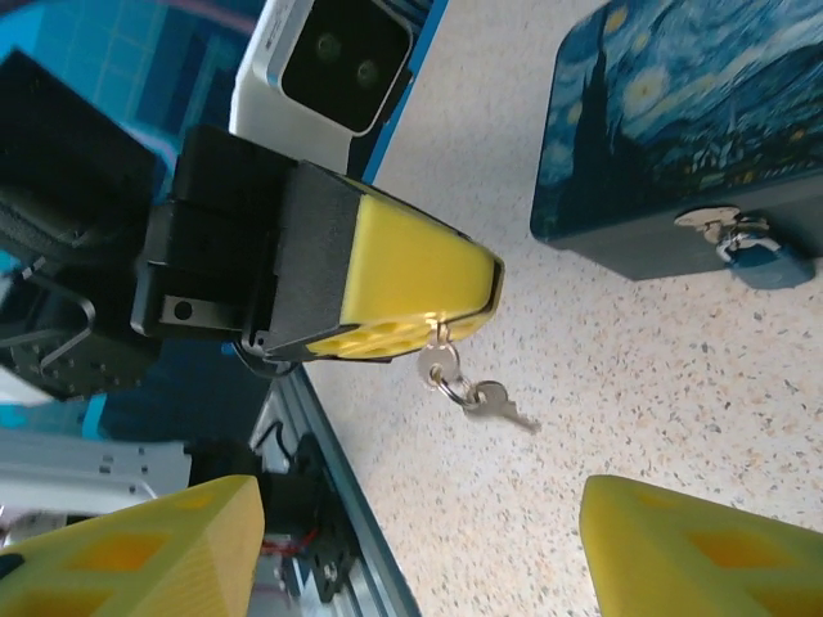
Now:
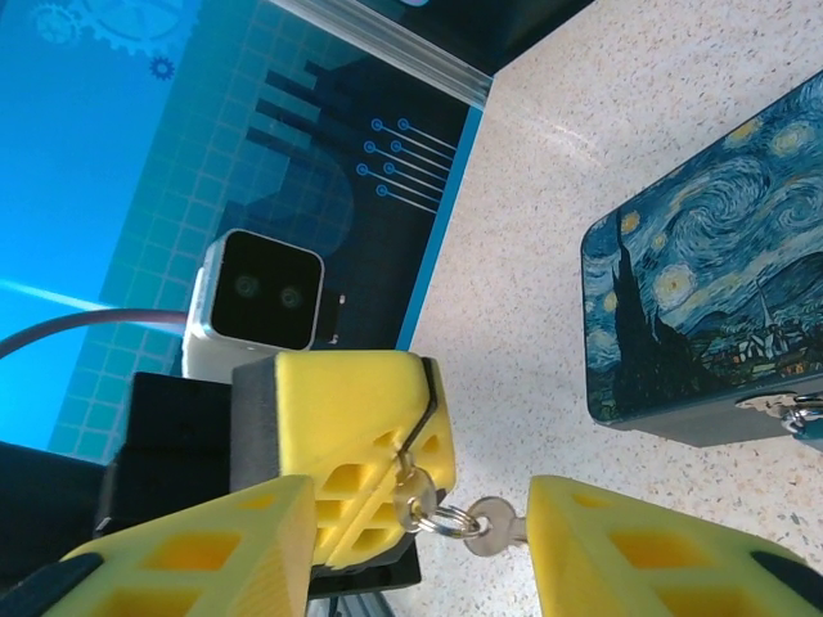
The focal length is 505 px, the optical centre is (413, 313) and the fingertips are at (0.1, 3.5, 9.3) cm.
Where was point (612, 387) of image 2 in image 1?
[558, 203]
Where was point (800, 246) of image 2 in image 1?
[792, 38]
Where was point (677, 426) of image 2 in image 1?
[614, 248]
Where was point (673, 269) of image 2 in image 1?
[648, 72]
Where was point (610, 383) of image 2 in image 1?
[556, 199]
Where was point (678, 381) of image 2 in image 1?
[624, 194]
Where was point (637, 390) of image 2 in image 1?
[581, 205]
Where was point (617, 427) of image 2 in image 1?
[555, 245]
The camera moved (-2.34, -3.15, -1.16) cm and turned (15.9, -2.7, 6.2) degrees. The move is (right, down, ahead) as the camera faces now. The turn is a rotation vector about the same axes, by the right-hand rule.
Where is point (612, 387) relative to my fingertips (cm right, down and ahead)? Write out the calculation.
In image 1: (558, 203)
Lens distortion: small
Without the rotation = (558, 203) rotated by (-15.9, 2.7, -6.2) degrees = (575, 328)
Shift in y = 328 - 387 = -59 px
Pixels from centre = 328 - 313 = 15 px
Depth = (focal length * move down - pixels from centre * move ahead) / shift = (505 * (-3.15) - 15 * (-1.16)) / (-59) = (-1590.75 - (-17.4)) / (-59) = -1573.35 / (-59) = 26.7 cm
Right of the camera = (x - centre x) * depth / focal length = (612 - 413) * 26.7 / 505 = 10.5 cm
Down from the camera = (y - centre y) * depth / focal length = (387 - 313) * 26.7 / 505 = 3.9 cm
Offset = (right, down, depth) - fingertips = (10.5, 3.9, 26.7) - (0.1, 3.5, 9.3) = (10.4, 0.4, 17.4) cm
If I closed now, would that point be between the fingertips? no
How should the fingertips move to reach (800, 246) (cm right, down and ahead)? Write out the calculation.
In image 1: (792, 38)
Lens distortion: small
Without the rotation = (792, 38) rotated by (-15.9, 2.7, -6.2) degrees = (762, 158)
Shift in y = 158 - 246 = -88 px
Pixels from centre = 158 - 313 = -155 px
Depth = (focal length * move down - pixels from centre * move ahead) / shift = (505 * (-3.15) - (-155) * (-1.16)) / (-88) = (-1590.75 - 179.8) / (-88) = -1770.55 / (-88) = 20.1 cm
Right of the camera: about 15.6 cm
Down from the camera: about -2.7 cm
Offset = (right, down, depth) - fingertips = (15.6, -2.7, 20.1) - (0.1, 3.5, 9.3) = (15.5, -6.2, 10.8) cm
If I closed now, would that point be between the fingertips? no
